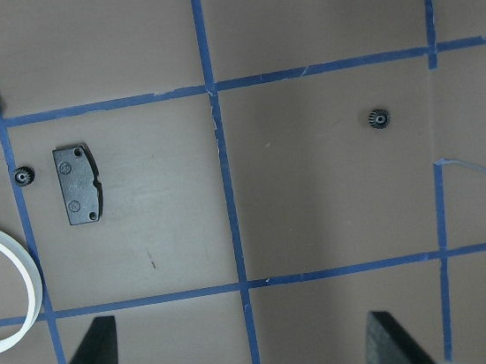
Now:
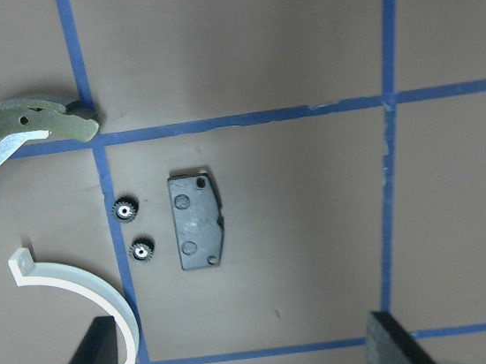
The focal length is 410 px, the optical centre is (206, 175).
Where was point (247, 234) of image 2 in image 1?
[120, 195]
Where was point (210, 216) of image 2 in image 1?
[88, 179]
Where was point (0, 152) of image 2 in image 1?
out of view
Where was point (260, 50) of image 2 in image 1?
[113, 54]
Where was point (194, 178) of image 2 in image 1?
[72, 149]
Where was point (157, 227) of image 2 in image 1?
[49, 190]
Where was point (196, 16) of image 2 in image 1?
[66, 31]
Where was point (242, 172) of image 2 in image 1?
[110, 145]
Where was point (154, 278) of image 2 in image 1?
[50, 234]
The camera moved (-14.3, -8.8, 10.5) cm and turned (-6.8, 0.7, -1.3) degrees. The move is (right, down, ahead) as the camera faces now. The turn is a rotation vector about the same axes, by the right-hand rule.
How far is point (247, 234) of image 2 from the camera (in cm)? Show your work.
Same point in image 1: (120, 195)
Lens distortion: small
With the camera's turn undone = (120, 195) rotated by (6.8, -0.7, 1.3) degrees = (115, 144)
Parallax in x = 115 - 247 = -132 px
Pixels from centre = 115 - 206 = -91 px
Depth = (focal length * move right - pixels from centre * move ahead) / parallax = (410 * (-14.3) - (-91) * 10.5) / (-132) = (-5863 - (-955.5)) / (-132) = -4907.5 / (-132) = 37.2 cm
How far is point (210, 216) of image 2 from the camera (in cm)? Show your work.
Same point in image 1: (88, 179)
Lens distortion: small
With the camera's turn undone = (88, 179) rotated by (6.8, -0.7, 1.3) degrees = (82, 127)
Parallax in x = 82 - 210 = -128 px
Pixels from centre = 82 - 206 = -124 px
Depth = (focal length * move right - pixels from centre * move ahead) / parallax = (410 * (-14.3) - (-124) * 10.5) / (-128) = (-5863 - (-1302)) / (-128) = -4561 / (-128) = 35.6 cm
